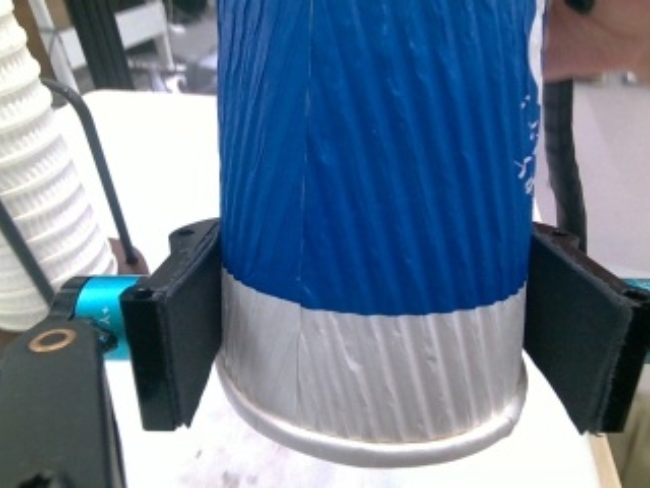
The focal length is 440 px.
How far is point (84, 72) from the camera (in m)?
1.990
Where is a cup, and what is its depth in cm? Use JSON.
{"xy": [374, 204], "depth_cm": 6.9}
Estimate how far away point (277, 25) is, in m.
0.066
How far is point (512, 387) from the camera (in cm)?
8.2
